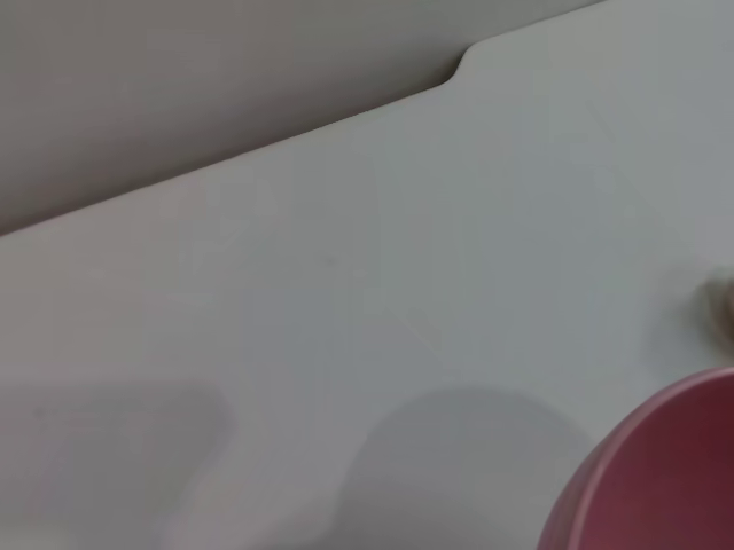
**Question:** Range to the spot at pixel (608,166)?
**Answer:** 16.9 inches

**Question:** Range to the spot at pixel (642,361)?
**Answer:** 13.9 inches

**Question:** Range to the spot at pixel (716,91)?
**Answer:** 19.9 inches

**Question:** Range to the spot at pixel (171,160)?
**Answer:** 14.6 inches

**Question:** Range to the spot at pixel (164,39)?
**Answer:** 12.1 inches

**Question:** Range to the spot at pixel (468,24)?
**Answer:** 17.5 inches

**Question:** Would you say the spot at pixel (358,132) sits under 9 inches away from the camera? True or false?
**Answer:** false

